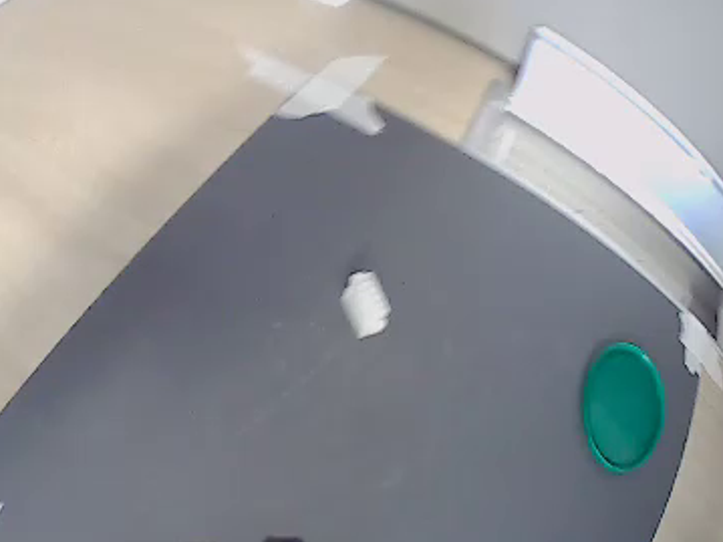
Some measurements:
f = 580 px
Estimate depth: the green lid at [621, 408]. Give it in m.
0.298
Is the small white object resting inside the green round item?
No, it's on the mat.
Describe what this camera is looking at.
The camera looks down at a dark grey mat on a light wood-coloured surface, with pale tape at its corners. A small white ridged object lies near the middle of the mat, and a round green dish or lid sits to the right. A bright, pale object with a glossy face stands beyond the mat's edge at the upper right.
Range to the point at [363, 303], in m?
0.281
Work out how far the spot at pixel [419, 182] is from the point at [363, 303]. Give it in m.
0.109
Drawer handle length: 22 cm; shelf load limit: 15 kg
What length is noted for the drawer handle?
22 cm
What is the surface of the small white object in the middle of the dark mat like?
It looks ridged or bumpy, with small notches along its edge.
